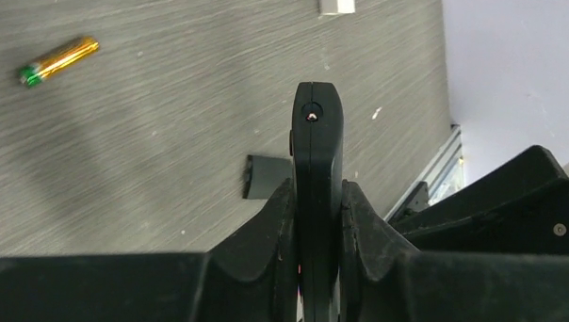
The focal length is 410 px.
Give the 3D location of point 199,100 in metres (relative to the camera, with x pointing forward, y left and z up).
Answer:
(0.311, 0.063, 0.046)

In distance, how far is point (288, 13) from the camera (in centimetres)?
37.5

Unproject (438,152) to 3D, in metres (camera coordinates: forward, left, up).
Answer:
(0.722, -0.283, 0.016)

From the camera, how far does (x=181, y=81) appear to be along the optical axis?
29.7 cm

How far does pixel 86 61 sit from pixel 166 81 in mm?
54

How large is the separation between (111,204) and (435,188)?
58.9 centimetres

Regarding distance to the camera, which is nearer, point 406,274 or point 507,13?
point 406,274

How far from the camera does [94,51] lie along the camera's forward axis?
24.1 cm

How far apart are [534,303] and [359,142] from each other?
47.6 centimetres

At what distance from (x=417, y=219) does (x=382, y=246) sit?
127 mm

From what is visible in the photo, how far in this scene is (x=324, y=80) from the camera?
43.0cm

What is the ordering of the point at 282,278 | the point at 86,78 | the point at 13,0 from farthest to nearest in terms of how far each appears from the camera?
the point at 86,78, the point at 13,0, the point at 282,278

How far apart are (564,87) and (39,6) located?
2.426ft

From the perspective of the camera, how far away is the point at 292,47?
383 millimetres

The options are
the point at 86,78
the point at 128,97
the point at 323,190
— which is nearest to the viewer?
the point at 323,190

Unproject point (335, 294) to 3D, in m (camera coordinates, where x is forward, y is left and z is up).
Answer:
(0.126, -0.016, -0.041)

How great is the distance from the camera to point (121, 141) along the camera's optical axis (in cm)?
27.0

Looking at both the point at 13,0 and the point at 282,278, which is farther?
the point at 13,0

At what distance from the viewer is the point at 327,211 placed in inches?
4.13

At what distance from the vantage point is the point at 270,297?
0.06m

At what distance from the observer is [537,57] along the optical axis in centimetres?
64.6

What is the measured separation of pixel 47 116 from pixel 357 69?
33.8cm

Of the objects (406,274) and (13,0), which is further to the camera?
(13,0)
